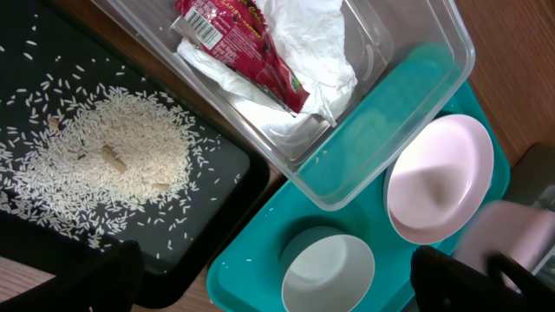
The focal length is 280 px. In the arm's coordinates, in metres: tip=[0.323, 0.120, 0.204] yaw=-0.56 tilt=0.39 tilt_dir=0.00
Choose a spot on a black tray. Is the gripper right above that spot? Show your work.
Black tray: pixel (37, 247)
Spot straight below the gripper: (209, 141)
Offset right in the image: about -0.159 m
Offset up in the image: about -0.091 m
Image right, in the arm's axes = (cos(yaw), sin(yaw)) = (cos(-0.56), sin(-0.56)) = (0.847, -0.531)
Image up, in the arm's axes = (-sin(yaw), cos(yaw)) = (0.531, 0.847)
Move = offset right * image right + offset up * image up = -0.159 * (0.847, -0.531) + (-0.091) * (0.531, 0.847) = (-0.183, 0.007) m
New position = tip + move = (0.323, 0.120) + (-0.183, 0.007) = (0.140, 0.127) m
Length of the move = sqrt((-0.183)^2 + 0.007^2) = 0.183 m
Lined up (within 0.02 m)? 0.183 >= 0.02, so no
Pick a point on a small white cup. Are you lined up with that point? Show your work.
Small white cup: pixel (326, 260)
Spot straight below the gripper: (209, 141)
Offset right in the image: about 0.141 m
Offset up in the image: about -0.165 m
Image right, in the arm's axes = (cos(yaw), sin(yaw)) = (cos(-0.56), sin(-0.56)) = (0.847, -0.531)
Image up, in the arm's axes = (-sin(yaw), cos(yaw)) = (0.531, 0.847)
Move = offset right * image right + offset up * image up = 0.141 * (0.847, -0.531) + (-0.165) * (0.531, 0.847) = (0.032, -0.215) m
New position = tip + move = (0.323, 0.120) + (0.032, -0.215) = (0.355, -0.095) m
Length of the move = sqrt(0.032^2 + (-0.215)^2) = 0.217 m
Lined up (within 0.02 m)? 0.217 >= 0.02, so no
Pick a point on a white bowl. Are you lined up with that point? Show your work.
White bowl: pixel (438, 177)
Spot straight below the gripper: (209, 141)
Offset right in the image: about 0.311 m
Offset up in the image: about -0.066 m
Image right, in the arm's axes = (cos(yaw), sin(yaw)) = (cos(-0.56), sin(-0.56)) = (0.847, -0.531)
Image up, in the arm's axes = (-sin(yaw), cos(yaw)) = (0.531, 0.847)
Move = offset right * image right + offset up * image up = 0.311 * (0.847, -0.531) + (-0.066) * (0.531, 0.847) = (0.228, -0.221) m
New position = tip + move = (0.323, 0.120) + (0.228, -0.221) = (0.551, -0.101) m
Length of the move = sqrt(0.228^2 + (-0.221)^2) = 0.318 m
Lined up (within 0.02 m)? 0.318 >= 0.02, so no
